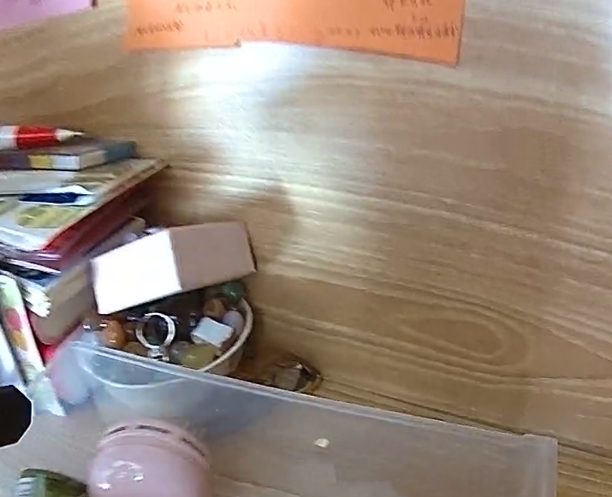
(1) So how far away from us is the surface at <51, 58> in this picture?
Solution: Roughly 35.1 cm.
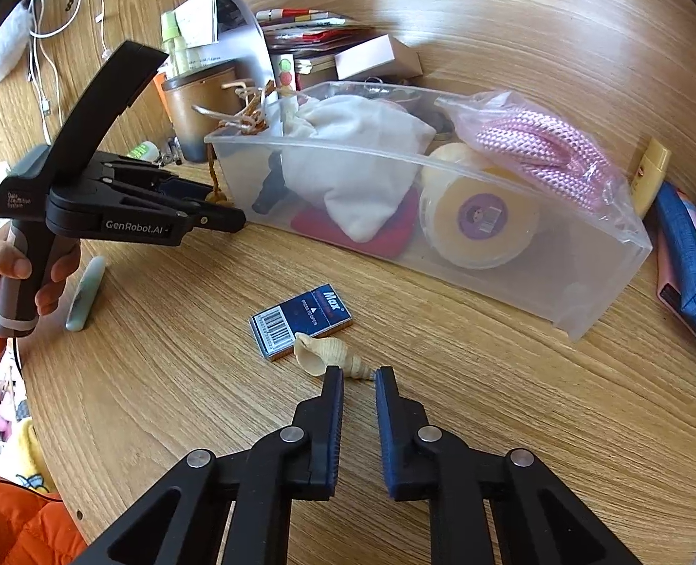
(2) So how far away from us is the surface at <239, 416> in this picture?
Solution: Roughly 12.4 cm.
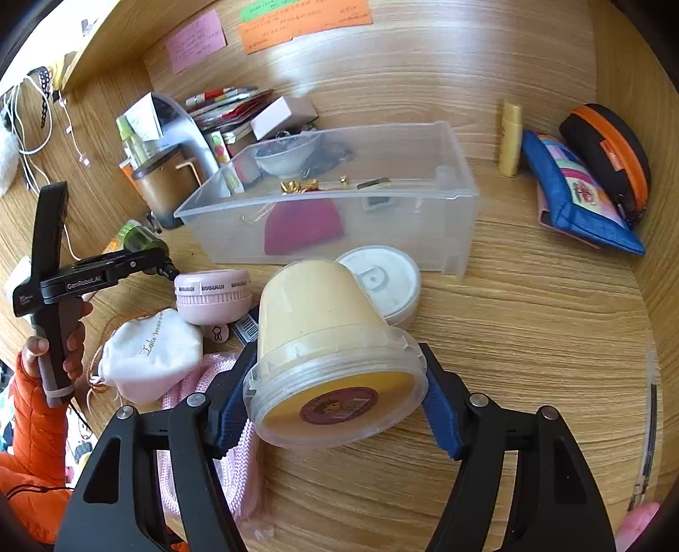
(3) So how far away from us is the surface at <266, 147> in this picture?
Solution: Roughly 30.7 cm.
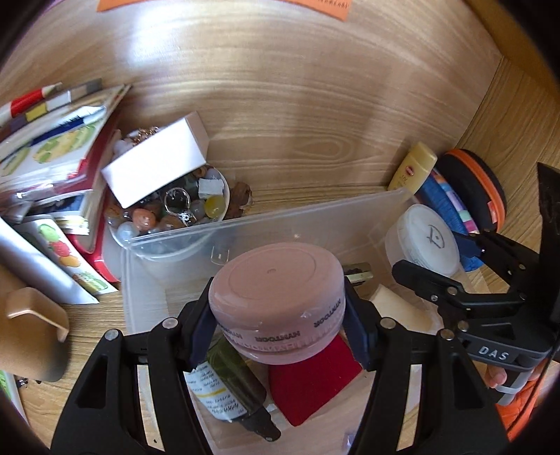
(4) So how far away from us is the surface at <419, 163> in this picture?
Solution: Roughly 24.8 cm.
